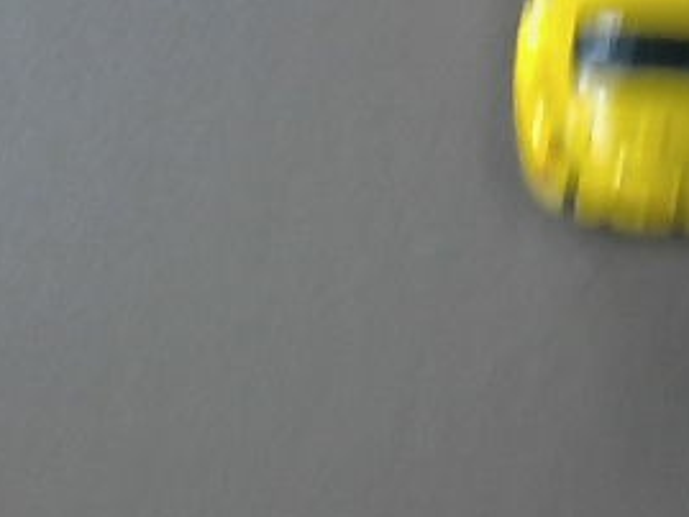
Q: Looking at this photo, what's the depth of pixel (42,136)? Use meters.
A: 0.232 meters
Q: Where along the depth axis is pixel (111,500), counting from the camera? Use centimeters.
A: 21.6 centimeters
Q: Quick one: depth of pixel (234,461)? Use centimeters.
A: 21.2 centimeters
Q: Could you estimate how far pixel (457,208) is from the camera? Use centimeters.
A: 21.3 centimeters
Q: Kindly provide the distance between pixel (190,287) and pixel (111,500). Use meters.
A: 0.040 meters
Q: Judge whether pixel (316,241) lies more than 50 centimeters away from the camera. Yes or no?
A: no
